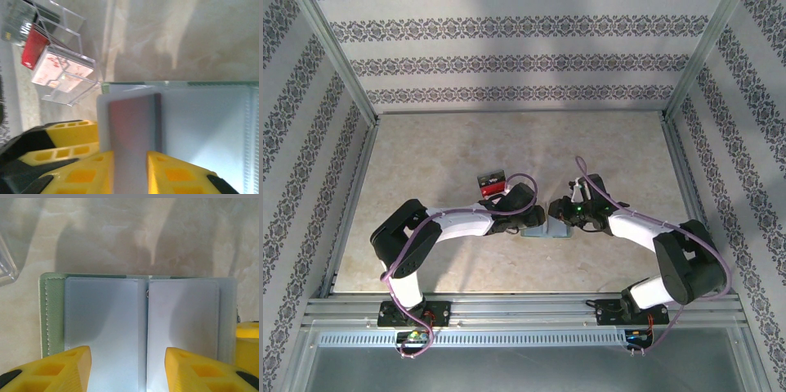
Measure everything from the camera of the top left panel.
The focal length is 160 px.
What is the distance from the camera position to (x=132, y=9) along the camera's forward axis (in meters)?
0.152

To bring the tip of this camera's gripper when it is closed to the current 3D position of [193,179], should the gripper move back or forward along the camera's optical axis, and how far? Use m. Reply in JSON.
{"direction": "back", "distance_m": 0.032}

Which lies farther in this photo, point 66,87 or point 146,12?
point 66,87

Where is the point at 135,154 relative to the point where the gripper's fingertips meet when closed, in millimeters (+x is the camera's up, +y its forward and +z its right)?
(-2, 14, 3)

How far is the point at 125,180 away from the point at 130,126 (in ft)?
0.111

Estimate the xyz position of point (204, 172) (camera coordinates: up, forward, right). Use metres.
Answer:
(-0.030, 0.065, 0.031)

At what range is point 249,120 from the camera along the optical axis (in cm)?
9.6

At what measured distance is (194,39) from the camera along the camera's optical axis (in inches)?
4.47

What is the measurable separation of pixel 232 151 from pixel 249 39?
2.77 inches

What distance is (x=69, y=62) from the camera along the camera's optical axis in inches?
7.19

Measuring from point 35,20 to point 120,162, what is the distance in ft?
0.638

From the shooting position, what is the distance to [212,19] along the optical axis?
104mm

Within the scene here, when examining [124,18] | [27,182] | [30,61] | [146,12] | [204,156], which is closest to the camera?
[27,182]

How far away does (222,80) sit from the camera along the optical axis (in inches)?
4.08

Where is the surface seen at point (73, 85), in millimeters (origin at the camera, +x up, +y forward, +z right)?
(19, 237, -84)

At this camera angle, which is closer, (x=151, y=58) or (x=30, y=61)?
(x=151, y=58)

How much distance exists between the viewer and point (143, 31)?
14.5 centimetres

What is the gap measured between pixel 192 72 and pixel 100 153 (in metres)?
0.085

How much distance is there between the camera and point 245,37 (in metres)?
0.093

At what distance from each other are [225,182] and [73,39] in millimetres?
238

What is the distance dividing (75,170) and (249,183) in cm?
10.5

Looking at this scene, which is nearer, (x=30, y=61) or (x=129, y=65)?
(x=129, y=65)

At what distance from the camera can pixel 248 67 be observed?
0.306 feet

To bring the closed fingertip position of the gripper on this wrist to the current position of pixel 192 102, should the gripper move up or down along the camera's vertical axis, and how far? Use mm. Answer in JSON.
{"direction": "up", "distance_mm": 32}

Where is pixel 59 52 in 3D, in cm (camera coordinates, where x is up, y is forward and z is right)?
(5.0, 17.2, -7.6)

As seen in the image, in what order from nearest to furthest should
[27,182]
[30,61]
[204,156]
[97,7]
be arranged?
[27,182] < [204,156] < [97,7] < [30,61]

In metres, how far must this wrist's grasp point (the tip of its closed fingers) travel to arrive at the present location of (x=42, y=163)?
0.053
